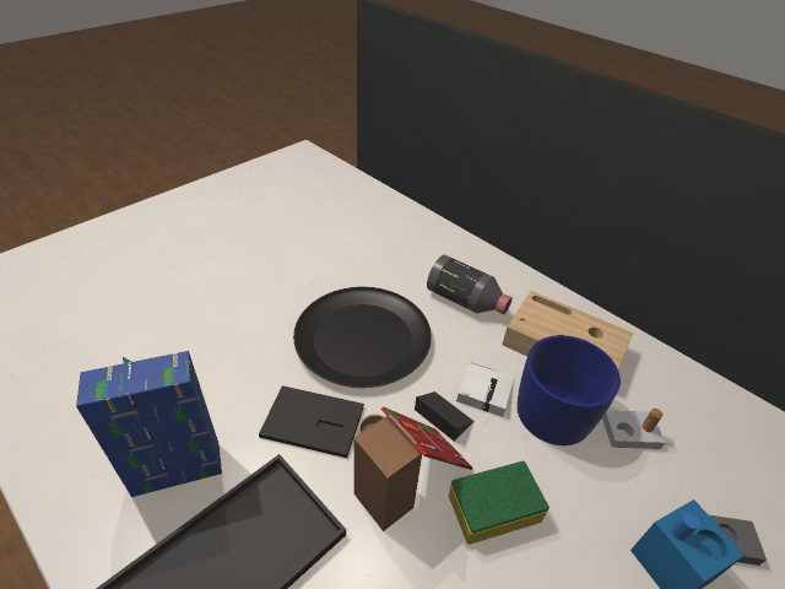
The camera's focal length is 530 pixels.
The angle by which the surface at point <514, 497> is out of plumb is 90°.
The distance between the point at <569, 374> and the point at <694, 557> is 26 centimeters.
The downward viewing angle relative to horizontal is 43°.
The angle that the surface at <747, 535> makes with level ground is 0°.
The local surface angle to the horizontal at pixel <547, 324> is 0°.
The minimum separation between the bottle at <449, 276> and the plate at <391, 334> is 4 centimeters.
